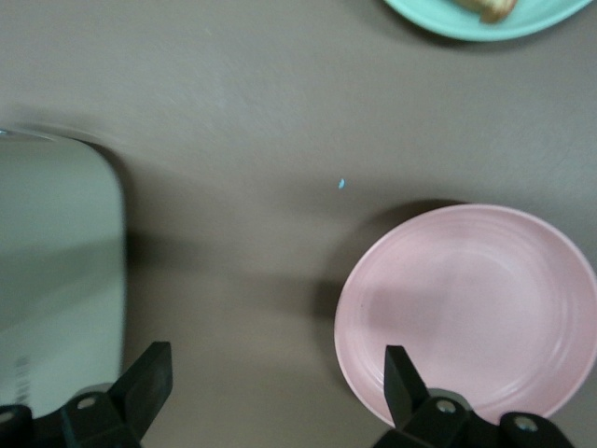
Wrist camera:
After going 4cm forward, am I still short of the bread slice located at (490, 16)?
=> yes
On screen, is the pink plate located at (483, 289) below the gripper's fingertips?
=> No.
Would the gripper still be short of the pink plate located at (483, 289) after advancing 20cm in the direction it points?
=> no
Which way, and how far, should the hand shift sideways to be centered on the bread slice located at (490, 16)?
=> Roughly 13.3cm to the right.
